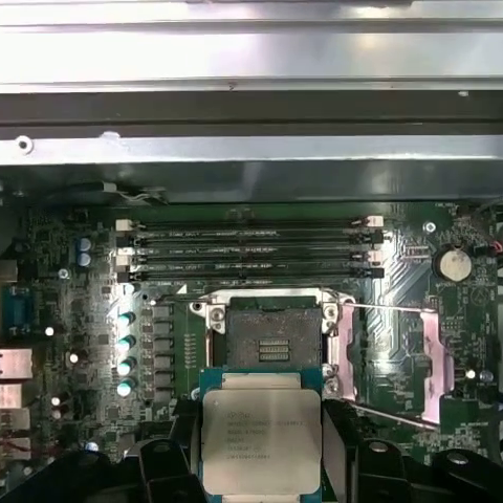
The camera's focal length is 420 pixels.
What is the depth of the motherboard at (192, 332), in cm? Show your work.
True size ≈ 30.7 cm
Edges: (2, 332), (496, 332)
Size in pixels = 496 - 2 = 494 px
Distance from the camera = focal length × true size / size in pixels = 420 × 30.7 / 494 = 26.1 cm
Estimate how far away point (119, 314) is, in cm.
25.2
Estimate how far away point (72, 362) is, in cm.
24.7
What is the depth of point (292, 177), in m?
0.192
